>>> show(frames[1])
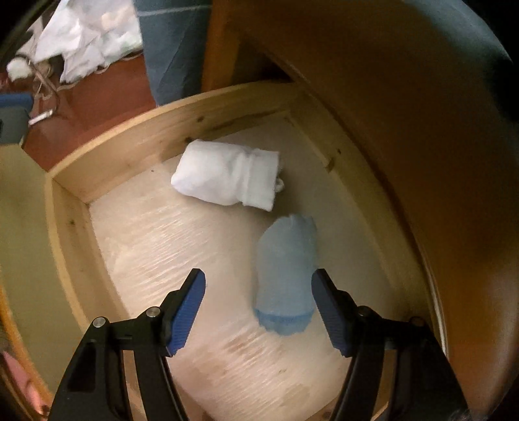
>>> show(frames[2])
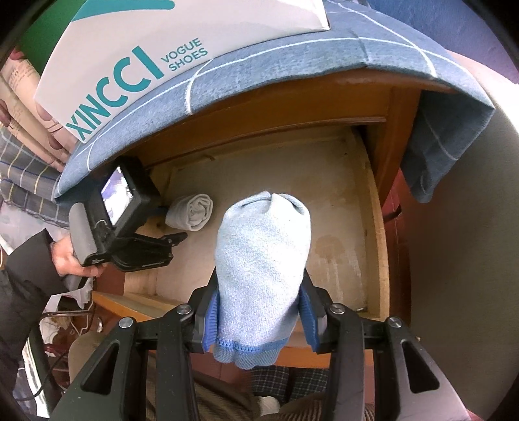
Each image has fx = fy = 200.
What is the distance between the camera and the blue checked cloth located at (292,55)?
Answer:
approximately 6.6 cm
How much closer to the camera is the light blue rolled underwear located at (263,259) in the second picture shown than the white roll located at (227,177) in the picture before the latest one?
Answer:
6.9 cm
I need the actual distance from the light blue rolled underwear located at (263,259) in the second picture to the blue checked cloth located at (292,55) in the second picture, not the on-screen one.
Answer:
approximately 9.4 cm
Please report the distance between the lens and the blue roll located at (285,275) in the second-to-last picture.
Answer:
approximately 14.7 cm
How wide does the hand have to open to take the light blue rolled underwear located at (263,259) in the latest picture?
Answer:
approximately 3.9 cm
